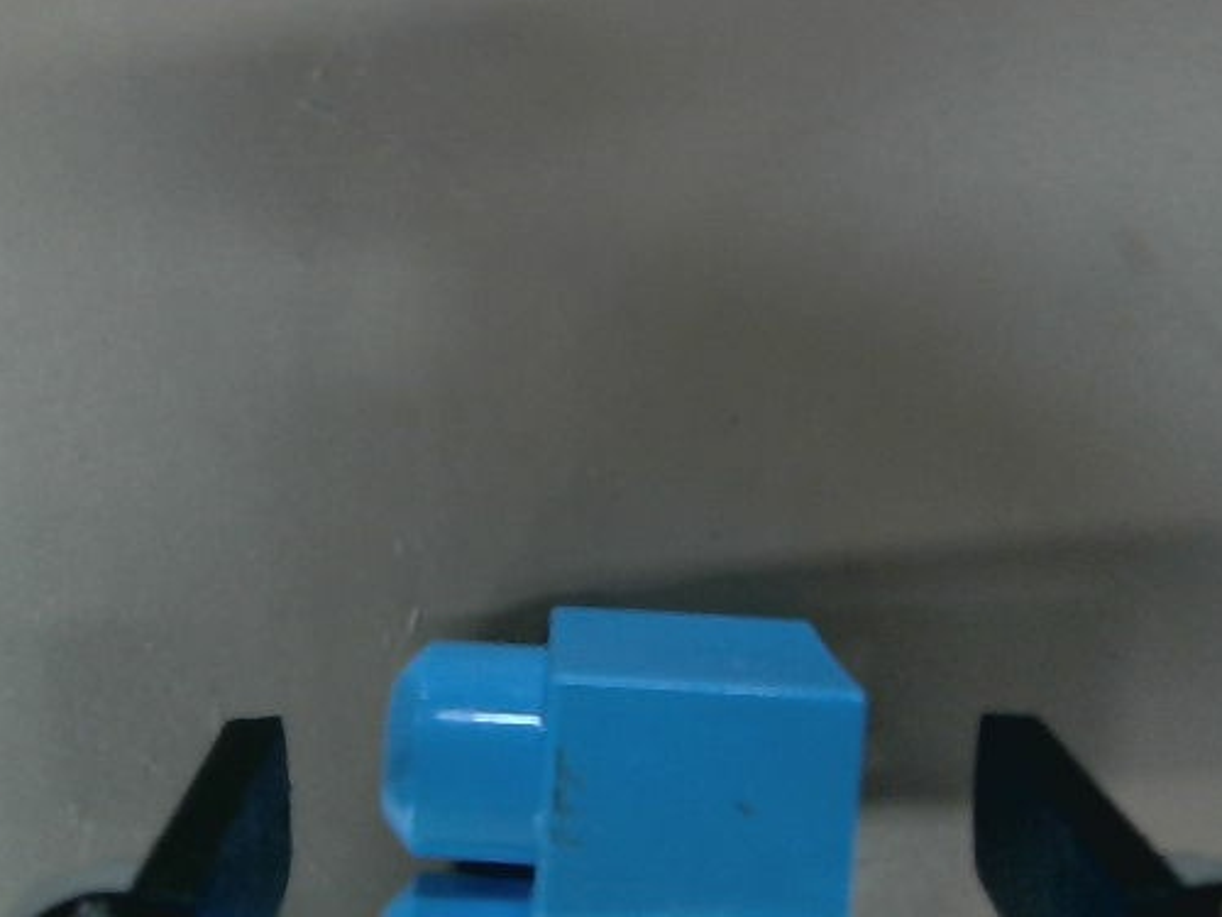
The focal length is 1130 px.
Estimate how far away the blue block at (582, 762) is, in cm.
13.8
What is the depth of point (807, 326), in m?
0.164
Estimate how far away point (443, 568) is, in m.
0.164
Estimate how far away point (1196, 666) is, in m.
0.166
